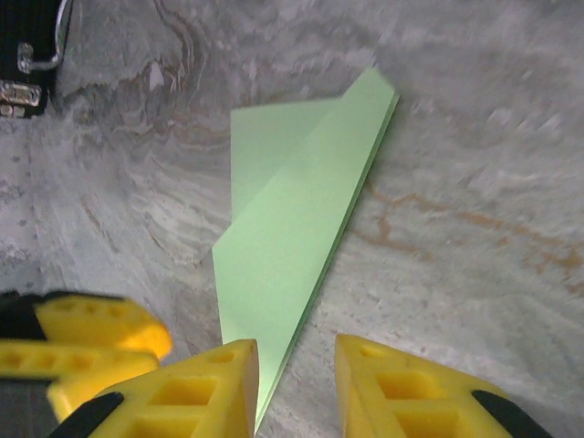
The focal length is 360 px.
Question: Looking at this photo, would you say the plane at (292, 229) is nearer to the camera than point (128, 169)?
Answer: Yes.

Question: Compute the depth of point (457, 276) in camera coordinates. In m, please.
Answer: 0.105 meters, roughly.

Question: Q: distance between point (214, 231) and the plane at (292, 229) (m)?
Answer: I'd say 0.065 meters.

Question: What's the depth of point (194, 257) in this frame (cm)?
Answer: 22.0 centimeters or so.

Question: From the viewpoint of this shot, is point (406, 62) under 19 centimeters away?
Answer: Yes.

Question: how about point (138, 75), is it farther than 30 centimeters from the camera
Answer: No.

